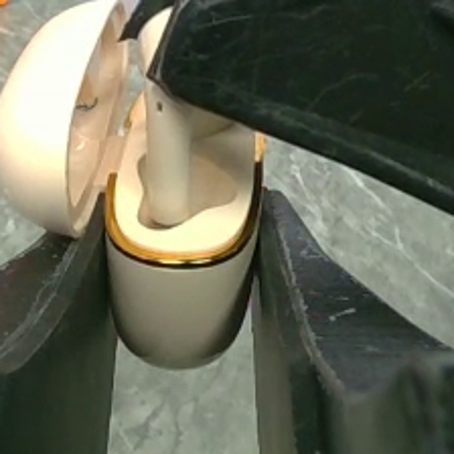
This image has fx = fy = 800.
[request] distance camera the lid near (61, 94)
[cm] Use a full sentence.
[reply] The depth of the lid near (61, 94) is 10.8cm.
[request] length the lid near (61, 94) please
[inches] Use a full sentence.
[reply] The overall length of the lid near (61, 94) works out to 1.3in.
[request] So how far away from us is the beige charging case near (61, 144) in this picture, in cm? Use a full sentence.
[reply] The beige charging case near (61, 144) is at a depth of 10.5cm.
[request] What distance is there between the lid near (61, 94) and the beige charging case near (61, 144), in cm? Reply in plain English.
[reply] Straight-line distance, the lid near (61, 94) to the beige charging case near (61, 144): 0.7cm.
